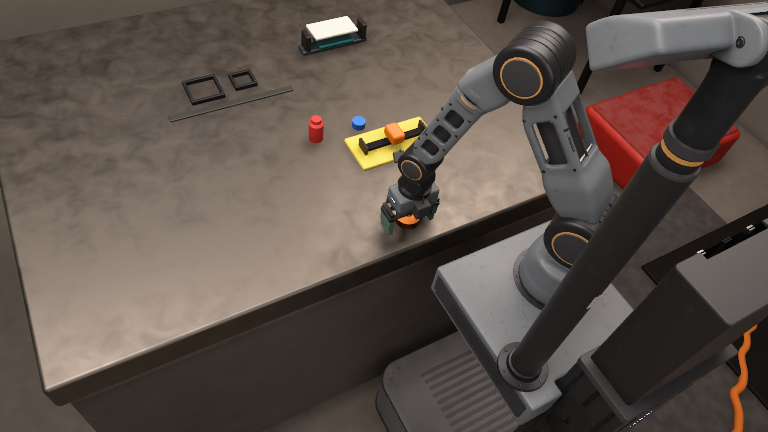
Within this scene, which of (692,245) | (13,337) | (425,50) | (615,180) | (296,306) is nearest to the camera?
(296,306)

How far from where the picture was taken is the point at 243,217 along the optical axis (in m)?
1.265

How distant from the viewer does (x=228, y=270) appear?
1182 mm

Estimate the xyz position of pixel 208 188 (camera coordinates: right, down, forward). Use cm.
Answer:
(-39.2, -6.1, 130.3)

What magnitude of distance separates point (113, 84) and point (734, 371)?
217.2 centimetres

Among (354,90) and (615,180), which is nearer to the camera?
(354,90)

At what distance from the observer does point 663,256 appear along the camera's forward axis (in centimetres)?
230.2

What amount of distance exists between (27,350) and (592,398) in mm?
1703

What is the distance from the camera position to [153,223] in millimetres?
1230

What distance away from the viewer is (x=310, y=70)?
1.585 meters

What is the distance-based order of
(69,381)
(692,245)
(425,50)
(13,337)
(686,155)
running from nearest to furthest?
(686,155) < (69,381) < (425,50) < (13,337) < (692,245)

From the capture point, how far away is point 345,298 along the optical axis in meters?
1.318

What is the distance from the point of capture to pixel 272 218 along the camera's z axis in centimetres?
127.2

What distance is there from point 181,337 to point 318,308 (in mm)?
309

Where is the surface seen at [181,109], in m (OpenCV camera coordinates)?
(-0.501, -0.264, 1.442)

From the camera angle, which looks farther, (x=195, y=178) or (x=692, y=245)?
(x=692, y=245)

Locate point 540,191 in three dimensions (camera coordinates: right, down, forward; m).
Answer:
(0.378, -0.059, 1.407)

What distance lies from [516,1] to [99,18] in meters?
2.180

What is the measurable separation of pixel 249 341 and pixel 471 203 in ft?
1.924

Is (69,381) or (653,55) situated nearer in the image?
(653,55)

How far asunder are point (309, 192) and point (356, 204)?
11.1cm

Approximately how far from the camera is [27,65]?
1477 mm

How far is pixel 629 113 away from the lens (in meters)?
2.516
